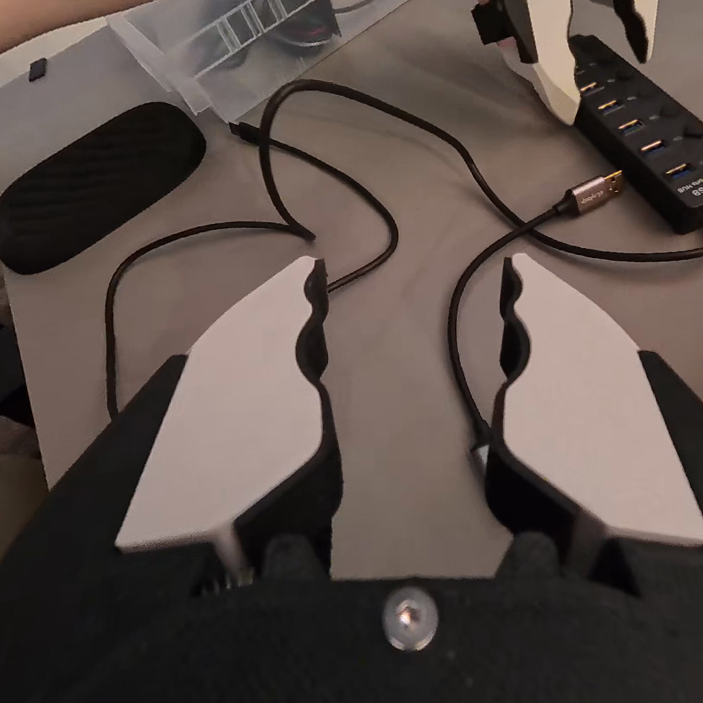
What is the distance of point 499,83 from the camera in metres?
0.32

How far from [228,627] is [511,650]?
0.096ft

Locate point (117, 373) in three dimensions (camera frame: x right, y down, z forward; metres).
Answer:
(-0.142, 0.009, 0.330)

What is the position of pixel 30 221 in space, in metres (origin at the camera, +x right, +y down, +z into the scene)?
(-0.251, -0.110, 0.412)

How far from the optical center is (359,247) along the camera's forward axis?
0.30 metres

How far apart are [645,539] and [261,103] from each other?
450 millimetres

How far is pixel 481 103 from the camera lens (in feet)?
1.06

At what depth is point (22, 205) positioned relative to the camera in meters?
0.43

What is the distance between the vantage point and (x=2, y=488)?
0.37 metres

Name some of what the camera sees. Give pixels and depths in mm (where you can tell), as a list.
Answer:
- clear plastic box [280,9]
- black oval case [96,181]: 408 mm
- hub [666,144]: 230 mm
- plug [593,190]: 245 mm

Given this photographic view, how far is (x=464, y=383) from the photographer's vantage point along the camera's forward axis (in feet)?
0.77

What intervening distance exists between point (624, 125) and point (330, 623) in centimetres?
29.8

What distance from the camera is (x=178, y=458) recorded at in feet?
0.26

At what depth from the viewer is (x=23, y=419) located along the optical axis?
0.58 metres

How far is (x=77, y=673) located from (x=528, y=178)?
0.30 m
